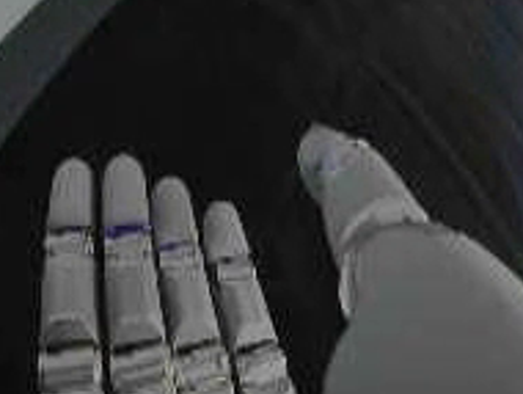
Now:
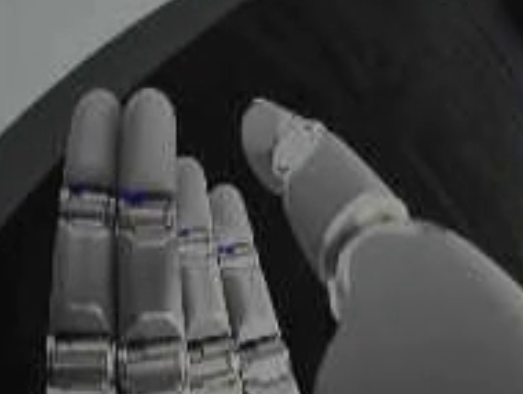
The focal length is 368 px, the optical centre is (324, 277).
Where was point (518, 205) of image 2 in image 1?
[502, 122]
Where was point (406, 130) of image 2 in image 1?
[381, 52]
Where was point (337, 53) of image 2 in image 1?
out of view
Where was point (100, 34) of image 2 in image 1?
[21, 2]
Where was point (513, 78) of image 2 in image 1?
out of view
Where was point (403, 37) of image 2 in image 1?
out of view
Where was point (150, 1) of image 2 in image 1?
out of view
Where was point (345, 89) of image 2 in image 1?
[314, 15]
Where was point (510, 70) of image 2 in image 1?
out of view
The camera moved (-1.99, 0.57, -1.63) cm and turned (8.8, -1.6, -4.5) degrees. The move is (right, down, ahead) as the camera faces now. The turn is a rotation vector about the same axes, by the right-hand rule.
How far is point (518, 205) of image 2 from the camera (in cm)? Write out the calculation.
Match in image 1: (502, 122)
Lens distortion: too large to triangulate
Depth by eye ≈ 155.6 cm
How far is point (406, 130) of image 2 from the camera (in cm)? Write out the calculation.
Match in image 1: (381, 52)
Lens distortion: too large to triangulate
Depth by eye ≈ 110.9 cm
